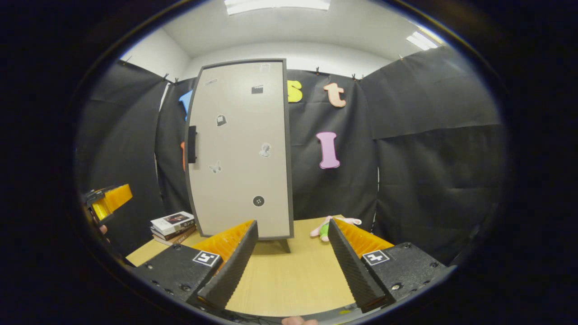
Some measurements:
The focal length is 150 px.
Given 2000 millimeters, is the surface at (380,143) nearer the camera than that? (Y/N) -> Y
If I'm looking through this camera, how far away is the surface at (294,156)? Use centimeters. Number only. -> 104.3
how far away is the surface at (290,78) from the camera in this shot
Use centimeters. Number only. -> 103.1
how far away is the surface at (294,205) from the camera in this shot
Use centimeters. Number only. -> 104.7
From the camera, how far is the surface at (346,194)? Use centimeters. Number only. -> 105.5
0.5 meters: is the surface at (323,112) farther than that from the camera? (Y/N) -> Y
